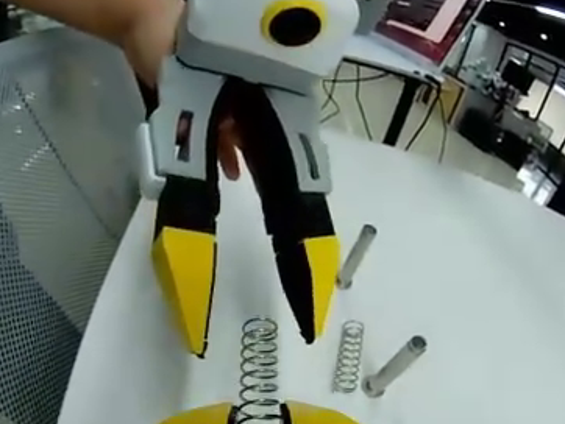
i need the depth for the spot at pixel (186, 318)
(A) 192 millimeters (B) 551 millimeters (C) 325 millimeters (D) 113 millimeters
D
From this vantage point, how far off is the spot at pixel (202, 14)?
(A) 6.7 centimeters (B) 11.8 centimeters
B
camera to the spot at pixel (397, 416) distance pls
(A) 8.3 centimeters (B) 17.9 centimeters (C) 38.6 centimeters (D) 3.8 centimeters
B
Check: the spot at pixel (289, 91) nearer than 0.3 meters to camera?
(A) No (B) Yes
B
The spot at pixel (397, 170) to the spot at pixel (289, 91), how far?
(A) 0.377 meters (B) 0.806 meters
A
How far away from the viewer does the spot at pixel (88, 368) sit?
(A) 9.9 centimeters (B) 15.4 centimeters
B
